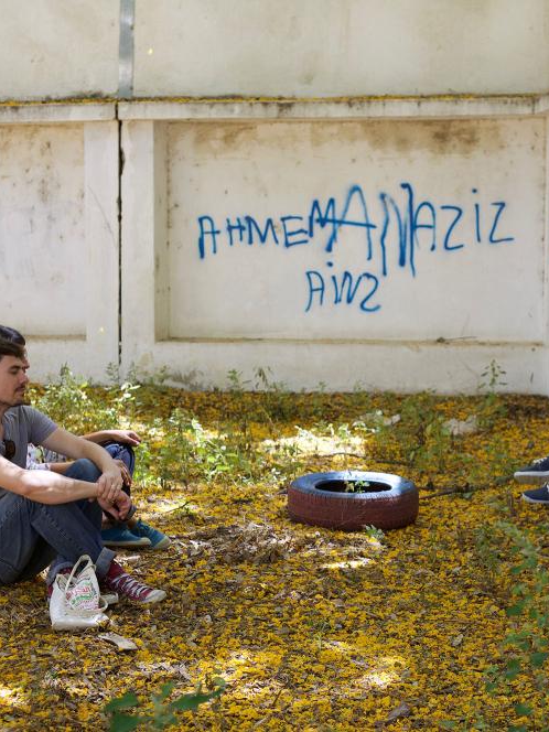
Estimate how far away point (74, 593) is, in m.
4.879
